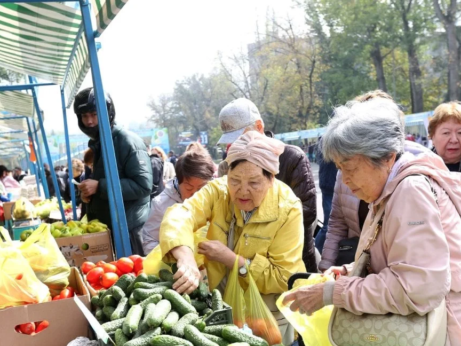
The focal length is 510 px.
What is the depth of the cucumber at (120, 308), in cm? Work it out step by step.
Edge pixels: (126, 297), (111, 320)
Real size ≈ 12.7 cm
Size in the image = √((126 − 111)² + (320 − 297)²) = 27 px
Distance from the camera = focal length × real size ÷ size in the image = 510 × 12.7 ÷ 27 = 239.9 cm
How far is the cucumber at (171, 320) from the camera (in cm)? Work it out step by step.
Edge pixels: (177, 312), (163, 331)
Real size ≈ 9.7 cm
Size in the image = √((177 − 163)² + (331 − 312)²) = 24 px
Distance from the camera = focal length × real size ÷ size in the image = 510 × 9.7 ÷ 24 = 206.1 cm
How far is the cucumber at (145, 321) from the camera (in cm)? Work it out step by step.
Edge pixels: (152, 303), (141, 334)
Real size ≈ 13.8 cm
Size in the image = √((152 − 141)² + (334 − 303)²) = 33 px
Distance from the camera = focal length × real size ÷ size in the image = 510 × 13.8 ÷ 33 = 213.3 cm
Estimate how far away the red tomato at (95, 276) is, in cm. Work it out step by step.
Edge pixels: (86, 274), (103, 273)
Real size ≈ 10.9 cm
Size in the image = √((103 − 86)² + (274 − 273)²) = 17 px
Distance from the camera = focal length × real size ÷ size in the image = 510 × 10.9 ÷ 17 = 327.0 cm
